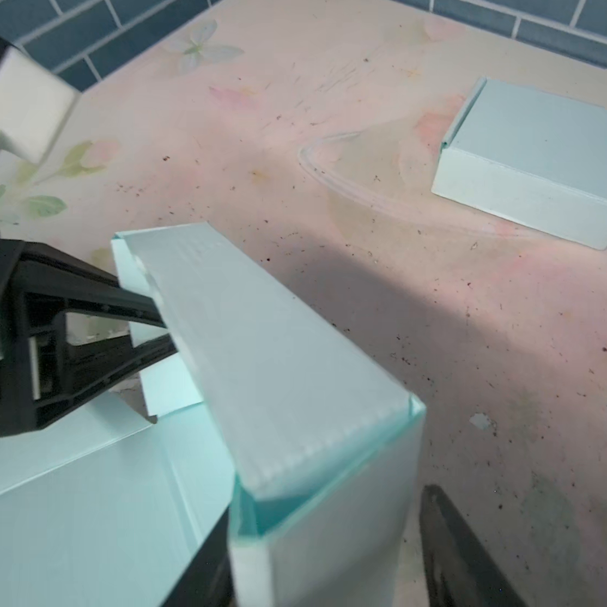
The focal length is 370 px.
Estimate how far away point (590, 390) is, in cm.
25.5
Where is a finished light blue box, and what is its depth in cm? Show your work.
Pixel: (545, 161)
Endpoints: (527, 226), (563, 97)
Size in pixels = √((563 - 527)² + (226 - 97)²) = 134 px
Actual size ≈ 11.7 cm
Distance from the camera = focal length · actual size / size in pixels = 370 · 11.7 / 134 = 32.3 cm
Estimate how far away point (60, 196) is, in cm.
38.5
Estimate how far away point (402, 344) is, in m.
0.28
